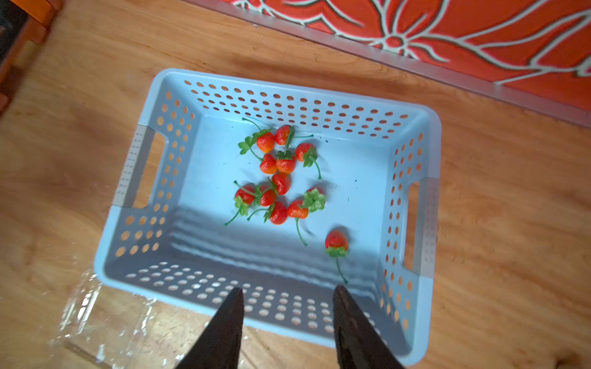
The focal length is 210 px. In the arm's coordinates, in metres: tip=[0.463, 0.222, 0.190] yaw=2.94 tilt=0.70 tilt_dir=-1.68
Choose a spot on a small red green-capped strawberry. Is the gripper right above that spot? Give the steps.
Small red green-capped strawberry: pixel (335, 242)
Going straight down, the gripper lands at: (301, 257)
Gap right in the picture ≈ 0.041 m
Gap up in the picture ≈ 0.019 m
Picture right, in the arm's axes = (cos(yaw), sin(yaw)) = (cos(2.94), sin(2.94)) = (-0.980, 0.200)
Picture up, in the arm's axes = (-sin(yaw), cos(yaw)) = (-0.200, -0.980)
Move = gap right * picture right + gap up * picture up = 0.041 * (-0.980, 0.200) + 0.019 * (-0.200, -0.980) = (-0.044, -0.010) m
Target = tip + move = (0.463, 0.222) + (-0.044, -0.010) = (0.419, 0.212) m
Distance to move = sqrt((-0.044)^2 + (-0.010)^2) = 0.045 m
Lined up (within 0.02 m)? 0.045 >= 0.02, so no
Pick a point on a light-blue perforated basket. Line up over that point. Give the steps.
Light-blue perforated basket: pixel (169, 254)
Going straight down, the gripper lands at: (301, 257)
Gap right in the picture ≈ -0.172 m
Gap up in the picture ≈ 0.002 m
Picture right, in the arm's axes = (cos(yaw), sin(yaw)) = (cos(2.94), sin(2.94)) = (-0.980, 0.200)
Picture up, in the arm's axes = (-sin(yaw), cos(yaw)) = (-0.200, -0.980)
Move = gap right * picture right + gap up * picture up = -0.172 * (-0.980, 0.200) + 0.002 * (-0.200, -0.980) = (0.168, -0.036) m
Target = tip + move = (0.463, 0.222) + (0.168, -0.036) = (0.631, 0.186) m
Distance to move = sqrt(0.168^2 + (-0.036)^2) = 0.172 m
Already lined up (within 0.02 m)? 0.172 >= 0.02, so no
